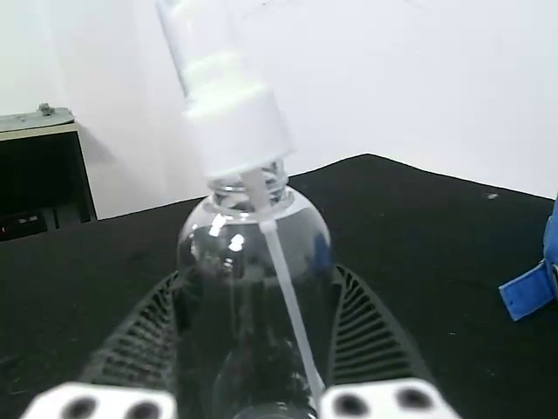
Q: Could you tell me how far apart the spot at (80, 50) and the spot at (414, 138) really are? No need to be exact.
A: Approximately 46in
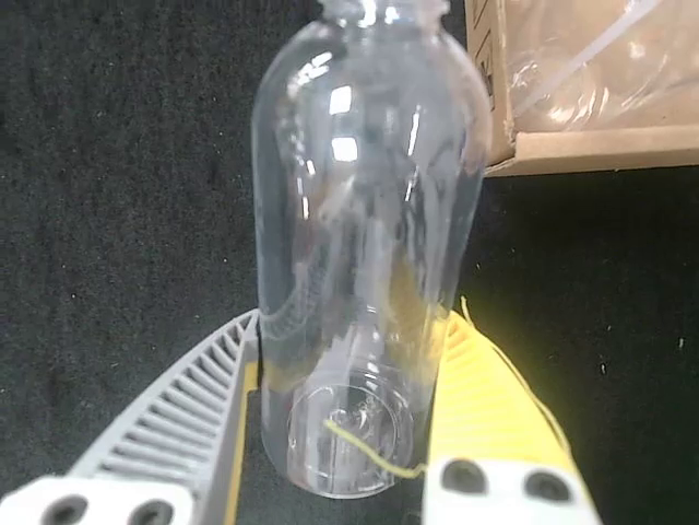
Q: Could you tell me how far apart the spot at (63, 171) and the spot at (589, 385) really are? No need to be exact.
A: Approximately 9in
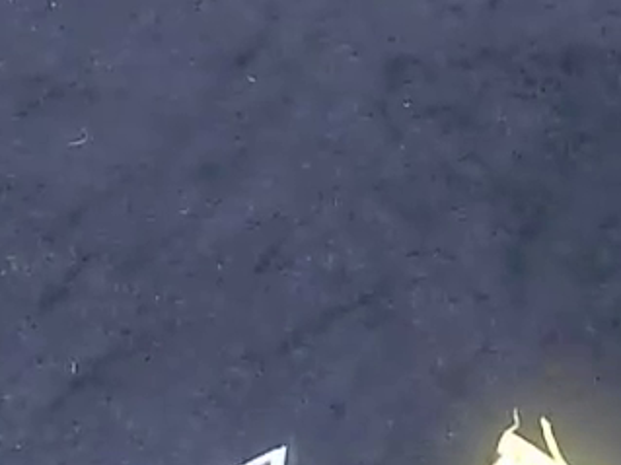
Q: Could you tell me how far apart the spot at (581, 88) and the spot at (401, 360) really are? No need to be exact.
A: Approximately 4in
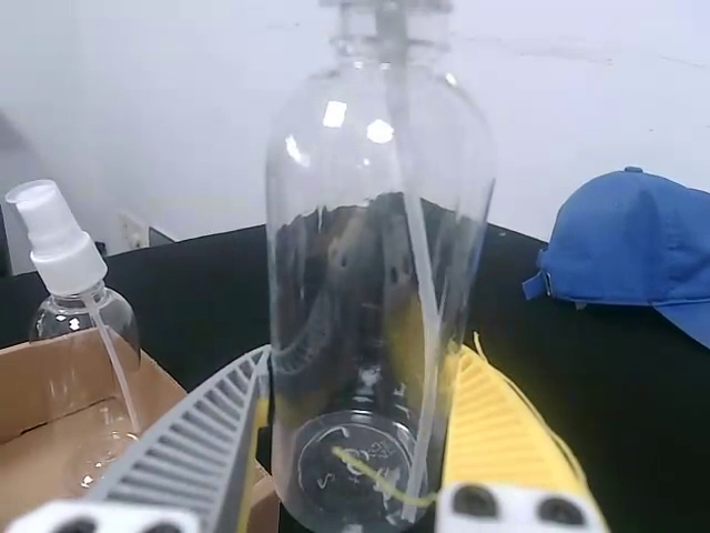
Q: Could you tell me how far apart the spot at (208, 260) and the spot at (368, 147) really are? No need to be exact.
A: Approximately 17in
